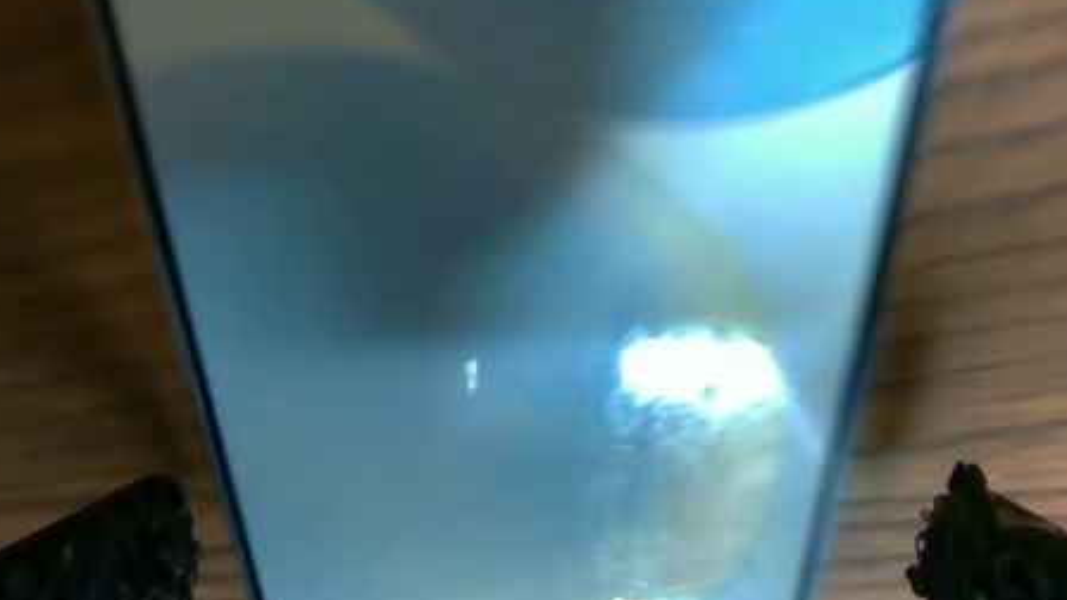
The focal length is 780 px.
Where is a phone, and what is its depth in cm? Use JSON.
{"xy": [520, 89], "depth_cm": 8.1}
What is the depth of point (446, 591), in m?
0.12
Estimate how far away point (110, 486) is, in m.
0.11
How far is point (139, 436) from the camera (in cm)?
10.1
